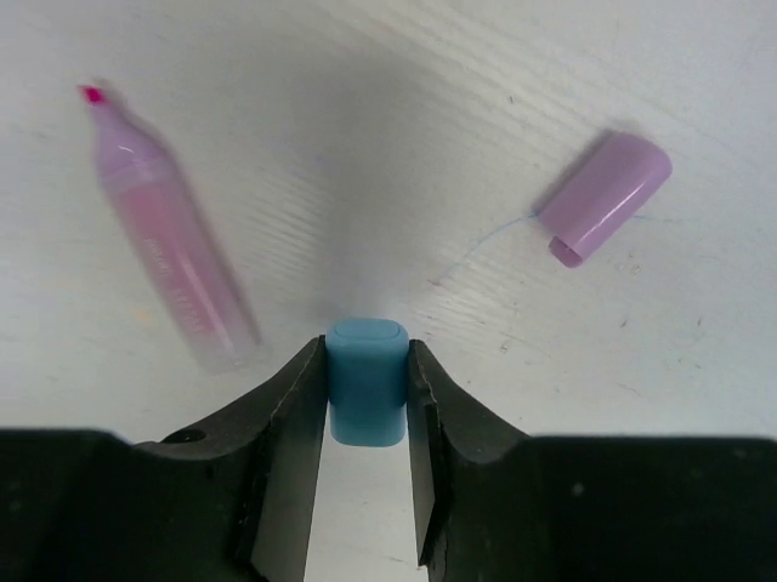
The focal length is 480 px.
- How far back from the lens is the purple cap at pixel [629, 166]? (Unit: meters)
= 0.15
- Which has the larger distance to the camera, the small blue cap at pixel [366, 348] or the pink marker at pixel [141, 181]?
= pink marker
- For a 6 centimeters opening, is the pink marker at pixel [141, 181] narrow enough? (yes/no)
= Yes.
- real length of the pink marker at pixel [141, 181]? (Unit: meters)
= 0.10
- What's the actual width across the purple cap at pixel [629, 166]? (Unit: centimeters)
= 2
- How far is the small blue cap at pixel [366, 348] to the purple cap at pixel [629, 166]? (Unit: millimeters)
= 99
